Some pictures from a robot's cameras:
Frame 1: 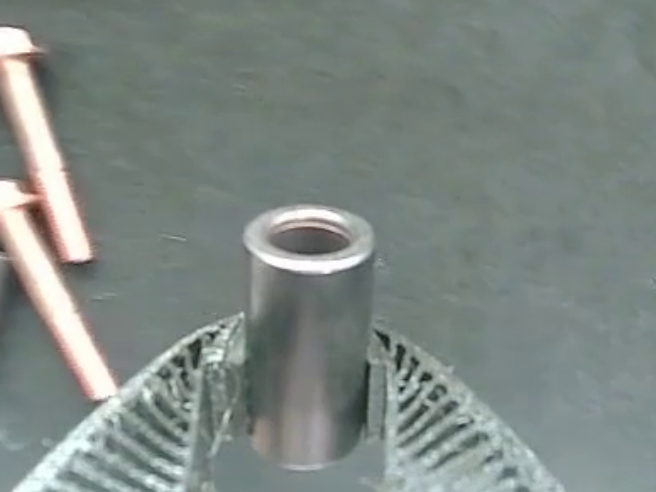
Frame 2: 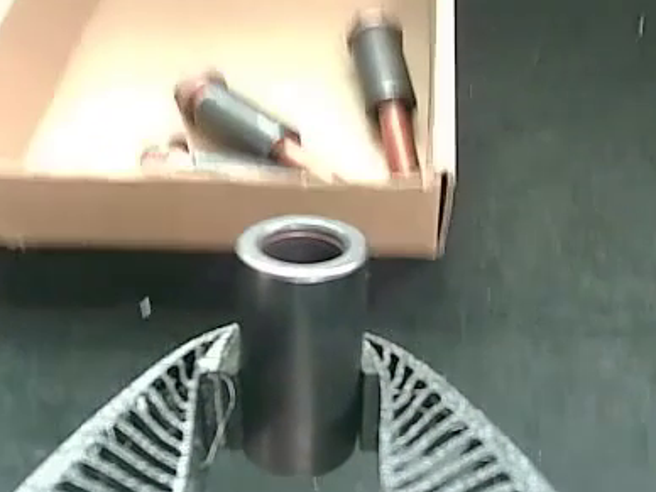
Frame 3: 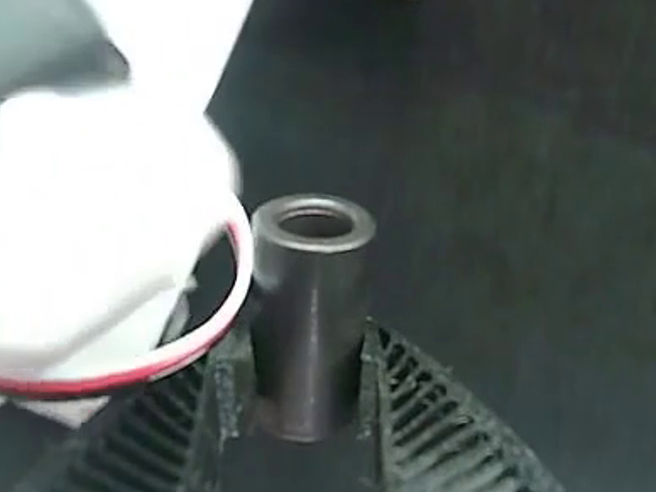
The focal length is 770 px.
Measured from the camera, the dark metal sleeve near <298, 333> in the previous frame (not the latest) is 11.0 cm away.
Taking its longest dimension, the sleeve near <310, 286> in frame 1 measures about 4.2 cm.
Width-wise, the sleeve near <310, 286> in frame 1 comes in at 1.9 cm.
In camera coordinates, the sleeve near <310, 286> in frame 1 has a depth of 10.9 cm.
